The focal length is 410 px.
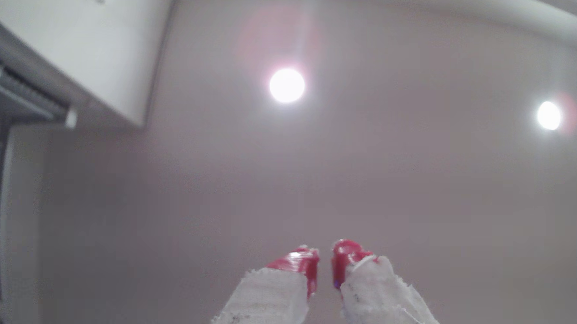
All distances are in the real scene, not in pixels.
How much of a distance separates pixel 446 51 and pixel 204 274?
34.05 inches

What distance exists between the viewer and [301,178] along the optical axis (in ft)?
3.158

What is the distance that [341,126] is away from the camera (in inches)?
38.39

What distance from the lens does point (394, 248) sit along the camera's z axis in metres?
0.922

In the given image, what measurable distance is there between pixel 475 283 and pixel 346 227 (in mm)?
381

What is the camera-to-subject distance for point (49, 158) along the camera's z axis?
1.025 meters

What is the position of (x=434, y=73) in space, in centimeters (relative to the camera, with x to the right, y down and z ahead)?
(38.2, -23.7, 98.1)

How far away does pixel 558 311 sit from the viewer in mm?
852

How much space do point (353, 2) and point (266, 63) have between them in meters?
0.300

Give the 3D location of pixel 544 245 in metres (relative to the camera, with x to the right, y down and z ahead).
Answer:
(0.713, 0.232, 0.891)

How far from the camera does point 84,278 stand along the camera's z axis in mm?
969

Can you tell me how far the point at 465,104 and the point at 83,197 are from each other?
1077 mm

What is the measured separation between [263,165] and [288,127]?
0.360 feet

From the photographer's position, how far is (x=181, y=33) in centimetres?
103.9

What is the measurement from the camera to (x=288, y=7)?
1029mm

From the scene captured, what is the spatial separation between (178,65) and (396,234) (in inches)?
28.06

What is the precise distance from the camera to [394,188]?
3.097 feet

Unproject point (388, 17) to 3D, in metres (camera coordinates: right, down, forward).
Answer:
(0.270, -0.399, 1.010)
